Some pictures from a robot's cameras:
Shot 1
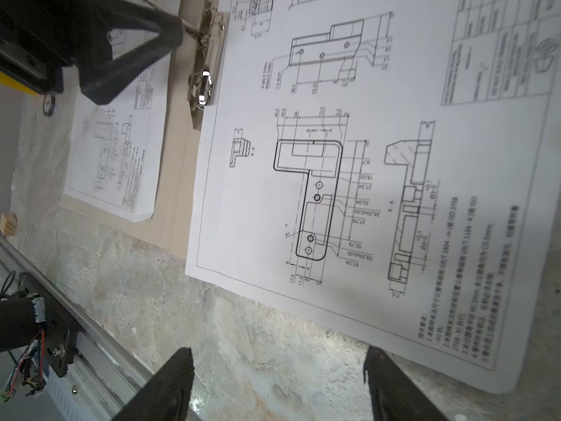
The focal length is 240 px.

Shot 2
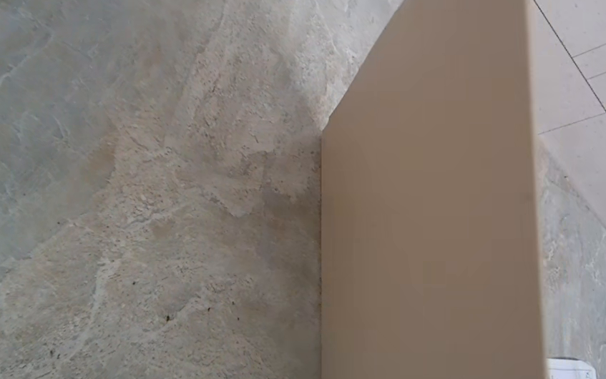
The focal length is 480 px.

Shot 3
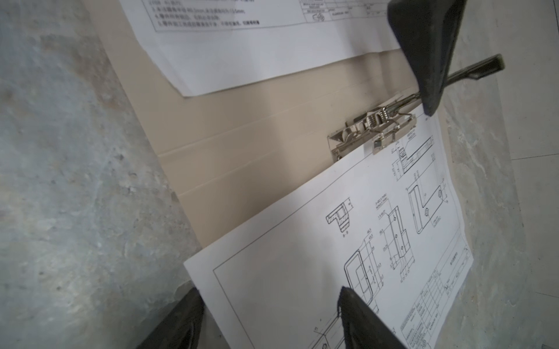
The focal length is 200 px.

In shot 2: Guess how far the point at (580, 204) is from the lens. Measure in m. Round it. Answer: 0.68 meters
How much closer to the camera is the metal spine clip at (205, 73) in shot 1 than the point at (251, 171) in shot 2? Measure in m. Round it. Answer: 0.10 meters
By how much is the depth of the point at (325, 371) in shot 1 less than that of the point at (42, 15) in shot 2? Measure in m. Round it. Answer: 0.10 meters
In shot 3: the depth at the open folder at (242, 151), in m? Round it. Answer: 0.11 meters
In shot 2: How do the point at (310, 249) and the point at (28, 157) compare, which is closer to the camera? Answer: the point at (28, 157)
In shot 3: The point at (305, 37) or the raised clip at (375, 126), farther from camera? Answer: the raised clip at (375, 126)
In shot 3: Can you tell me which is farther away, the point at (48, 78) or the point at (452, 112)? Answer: the point at (452, 112)
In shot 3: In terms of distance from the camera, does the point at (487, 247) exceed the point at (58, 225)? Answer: yes
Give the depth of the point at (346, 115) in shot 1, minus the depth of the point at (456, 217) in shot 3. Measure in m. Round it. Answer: -0.11 meters
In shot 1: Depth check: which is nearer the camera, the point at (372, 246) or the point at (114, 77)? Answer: the point at (372, 246)
